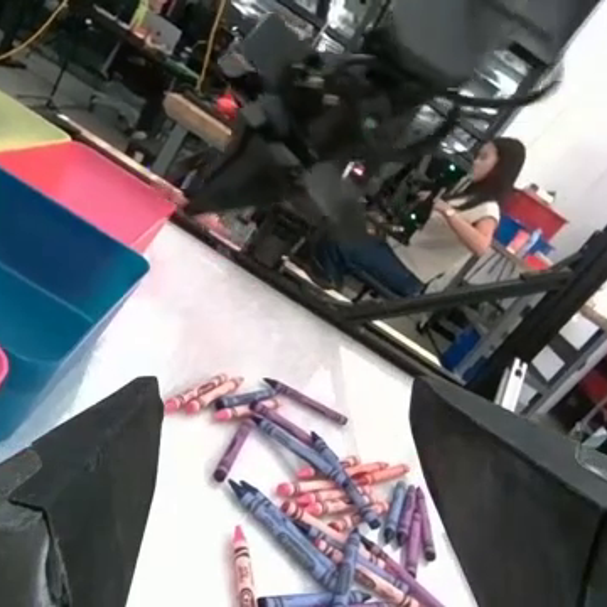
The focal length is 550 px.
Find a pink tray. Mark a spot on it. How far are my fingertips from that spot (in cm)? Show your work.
Where the fingertips would meet: pixel (285, 405), depth ≈ 11.0 cm
Pink tray: pixel (64, 169), depth ≈ 57.6 cm
Ahead = object depth − fingertip depth = 57.6 − 11.0 = 46.6 cm
Right of the fingertips ≈ -19.0 cm
Down from the fingertips ≈ -16.8 cm
Distance = √(ahead² + right² + down²) = √(46.6² + (-19.0)² + (-16.8)²) = 53.1 cm
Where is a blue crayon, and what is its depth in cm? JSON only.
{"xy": [255, 503], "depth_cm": 36.4}
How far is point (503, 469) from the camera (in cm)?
7.5
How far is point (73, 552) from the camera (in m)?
0.066
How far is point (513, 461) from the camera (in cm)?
7.2
